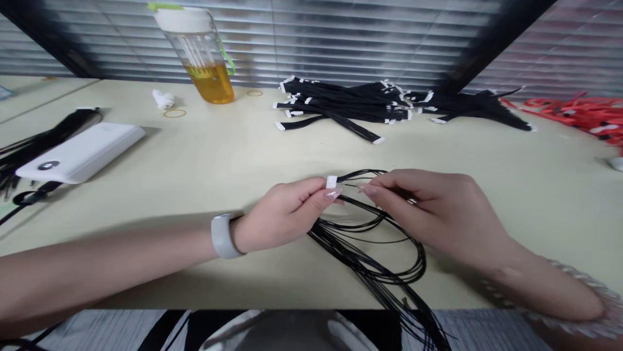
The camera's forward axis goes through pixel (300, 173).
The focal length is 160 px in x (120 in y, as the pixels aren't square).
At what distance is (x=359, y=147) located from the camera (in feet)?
1.01

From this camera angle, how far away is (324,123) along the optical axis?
1.165 ft

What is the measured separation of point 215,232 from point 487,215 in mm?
204

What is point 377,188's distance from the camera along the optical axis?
0.464ft

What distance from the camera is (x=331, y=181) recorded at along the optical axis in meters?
0.15

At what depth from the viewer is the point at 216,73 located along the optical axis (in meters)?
0.35

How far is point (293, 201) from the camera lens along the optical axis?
14.3 centimetres

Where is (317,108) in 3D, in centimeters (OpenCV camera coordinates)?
(3.8, -19.8, 36.4)

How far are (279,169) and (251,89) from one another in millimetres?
387

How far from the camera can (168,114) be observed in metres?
0.36

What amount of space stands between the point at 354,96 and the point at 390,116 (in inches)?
4.11

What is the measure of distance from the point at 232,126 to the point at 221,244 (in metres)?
0.30

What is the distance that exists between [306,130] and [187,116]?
0.888ft

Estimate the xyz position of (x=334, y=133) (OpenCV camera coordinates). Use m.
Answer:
(0.070, -0.111, 0.331)

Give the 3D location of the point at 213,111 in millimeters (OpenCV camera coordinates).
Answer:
(-203, -196, 374)

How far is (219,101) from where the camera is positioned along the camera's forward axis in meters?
0.39

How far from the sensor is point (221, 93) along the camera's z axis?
1.246 ft
